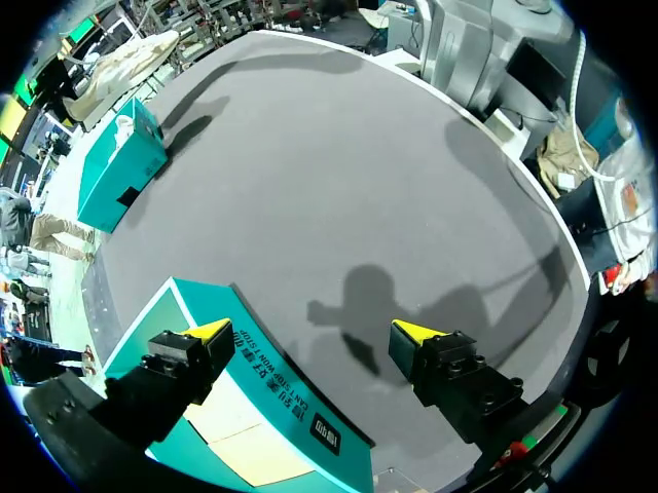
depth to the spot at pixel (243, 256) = 344 mm
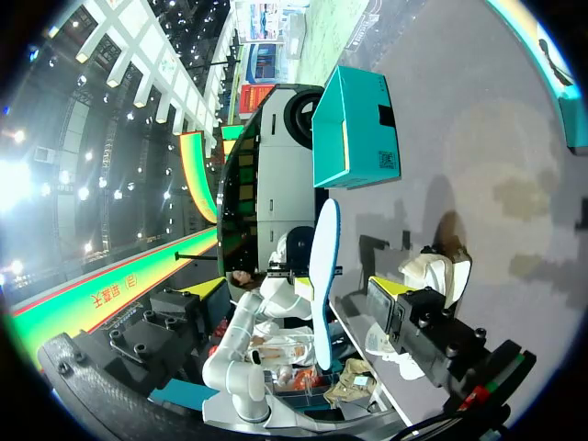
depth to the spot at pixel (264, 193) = 2639 mm
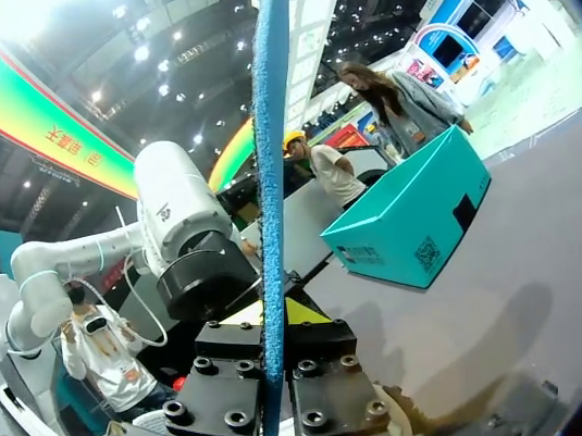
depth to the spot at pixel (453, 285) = 250 mm
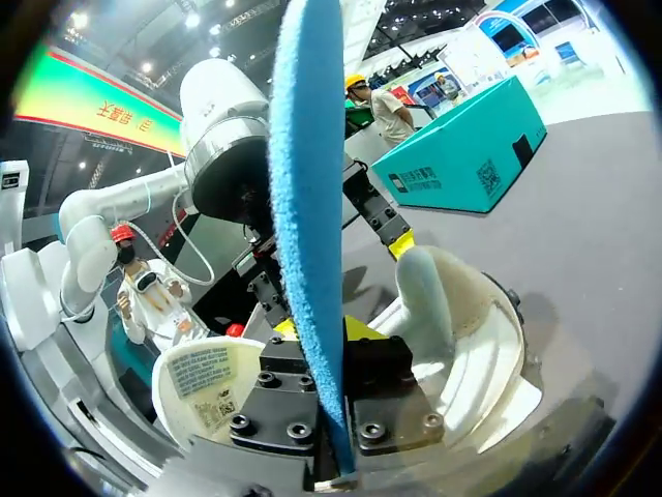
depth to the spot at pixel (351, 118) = 2404 mm
